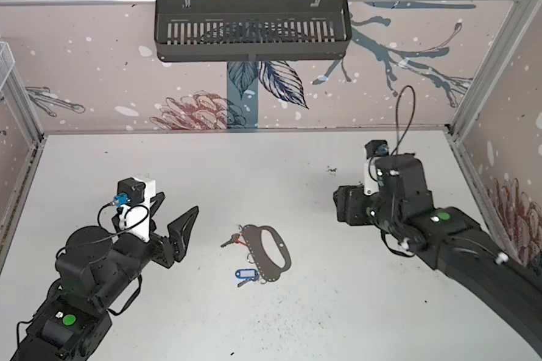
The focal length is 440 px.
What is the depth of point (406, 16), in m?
1.034
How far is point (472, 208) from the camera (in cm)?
107.7
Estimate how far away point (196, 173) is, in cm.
115.6
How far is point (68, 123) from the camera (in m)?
1.287
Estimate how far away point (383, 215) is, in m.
0.695
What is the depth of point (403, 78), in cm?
116.7
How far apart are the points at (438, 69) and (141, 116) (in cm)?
80.9
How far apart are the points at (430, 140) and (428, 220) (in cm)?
71.1
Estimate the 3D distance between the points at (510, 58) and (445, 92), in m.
0.172
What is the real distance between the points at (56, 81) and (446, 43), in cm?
99.6
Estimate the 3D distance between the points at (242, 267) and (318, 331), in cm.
20.5
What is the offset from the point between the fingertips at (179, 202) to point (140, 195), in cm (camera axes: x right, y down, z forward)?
-4.2, -1.8, -12.1
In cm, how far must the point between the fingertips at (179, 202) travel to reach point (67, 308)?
23.8
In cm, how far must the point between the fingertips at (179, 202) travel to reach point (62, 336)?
27.1
